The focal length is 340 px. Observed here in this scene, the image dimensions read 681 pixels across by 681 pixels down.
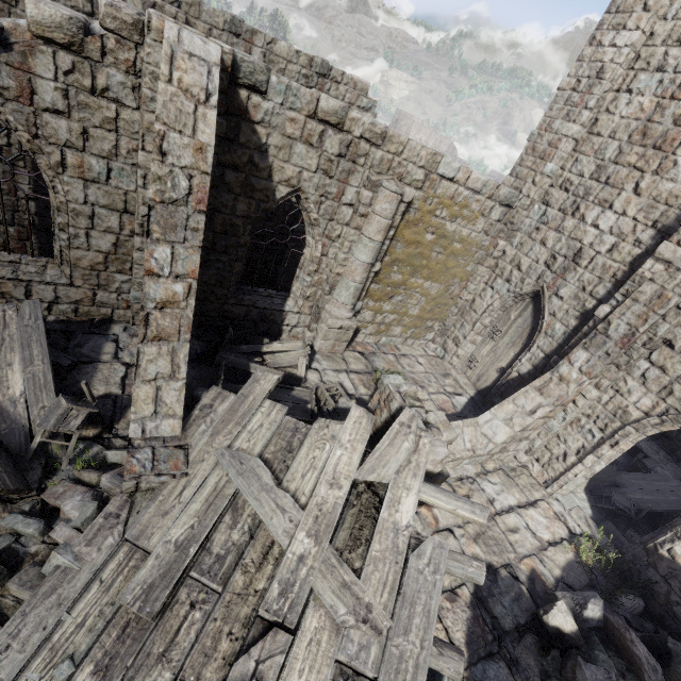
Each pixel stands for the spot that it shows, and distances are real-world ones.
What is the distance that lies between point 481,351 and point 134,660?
11366 millimetres

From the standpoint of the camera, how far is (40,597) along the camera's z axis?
3.91 m

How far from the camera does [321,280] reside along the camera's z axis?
9.62 metres

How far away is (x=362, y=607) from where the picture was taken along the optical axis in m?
4.06

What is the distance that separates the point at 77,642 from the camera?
371cm

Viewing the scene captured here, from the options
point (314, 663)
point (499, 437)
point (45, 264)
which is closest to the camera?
point (314, 663)

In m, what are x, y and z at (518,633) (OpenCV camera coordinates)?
(3.14, 5.16, 6.00)

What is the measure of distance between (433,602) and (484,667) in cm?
257

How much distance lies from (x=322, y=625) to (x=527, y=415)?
6940 millimetres

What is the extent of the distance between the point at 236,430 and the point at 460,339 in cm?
929

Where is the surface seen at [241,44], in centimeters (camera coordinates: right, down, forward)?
(-259, -772, 887)

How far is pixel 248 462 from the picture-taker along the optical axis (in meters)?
5.13

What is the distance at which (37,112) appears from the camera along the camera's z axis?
554 centimetres

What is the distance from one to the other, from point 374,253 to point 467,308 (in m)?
5.06

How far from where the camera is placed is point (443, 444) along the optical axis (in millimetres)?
6590

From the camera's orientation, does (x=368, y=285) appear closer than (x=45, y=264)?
No

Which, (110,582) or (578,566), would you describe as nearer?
(110,582)

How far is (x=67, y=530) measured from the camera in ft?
14.4

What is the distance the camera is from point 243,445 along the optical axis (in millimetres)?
5387

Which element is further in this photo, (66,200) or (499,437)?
(499,437)

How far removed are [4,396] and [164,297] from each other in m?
3.31

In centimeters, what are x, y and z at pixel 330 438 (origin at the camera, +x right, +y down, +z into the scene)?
(-17, 162, 559)

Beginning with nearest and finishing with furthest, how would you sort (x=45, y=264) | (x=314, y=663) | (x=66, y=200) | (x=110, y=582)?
1. (x=314, y=663)
2. (x=110, y=582)
3. (x=66, y=200)
4. (x=45, y=264)
